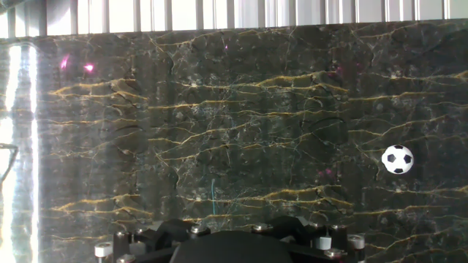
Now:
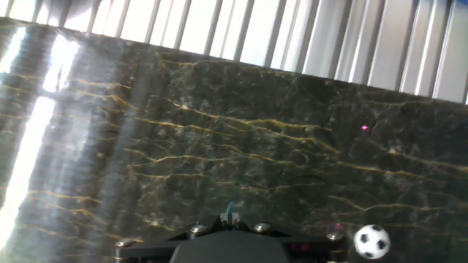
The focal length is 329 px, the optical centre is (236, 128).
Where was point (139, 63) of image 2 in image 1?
[136, 54]
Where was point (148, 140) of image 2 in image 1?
[168, 125]
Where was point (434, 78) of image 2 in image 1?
[414, 0]
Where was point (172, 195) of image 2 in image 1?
[207, 169]
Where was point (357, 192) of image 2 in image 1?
[371, 122]
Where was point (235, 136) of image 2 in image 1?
[249, 101]
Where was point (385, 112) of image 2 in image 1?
[379, 44]
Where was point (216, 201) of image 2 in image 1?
[248, 165]
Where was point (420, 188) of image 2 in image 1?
[424, 102]
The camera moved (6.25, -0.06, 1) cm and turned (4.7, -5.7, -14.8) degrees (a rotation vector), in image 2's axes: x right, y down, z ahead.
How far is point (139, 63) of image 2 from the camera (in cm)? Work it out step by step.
Same point in image 1: (136, 54)
Lens distortion: small
Corrected for the turn = (136, 54) rotated by (-4.7, 5.7, 14.8) degrees = (190, 65)
Disparity in x = 190 - 139 = 51 px
Pixels from centre = 190 - 236 = -46 px
Depth = (focal length · move right - pixels from centre · move ahead) / disparity = (329 · 6.25 - (-46) · 1) / 51 = (2056.25 - (-46)) / 51 = 2102.25 / 51 = 41.2 cm
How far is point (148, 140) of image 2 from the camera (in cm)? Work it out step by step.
Same point in image 1: (168, 125)
Lens distortion: small
Corrected for the turn = (168, 125) rotated by (-4.7, 5.7, 14.8) degrees = (201, 139)
Disparity in x = 201 - 148 = 53 px
Pixels from centre = 201 - 236 = -35 px
Depth = (focal length · move right - pixels from centre · move ahead) / disparity = (329 · 6.25 - (-35) · 1) / 53 = (2056.25 - (-35)) / 53 = 2091.25 / 53 = 39.5 cm
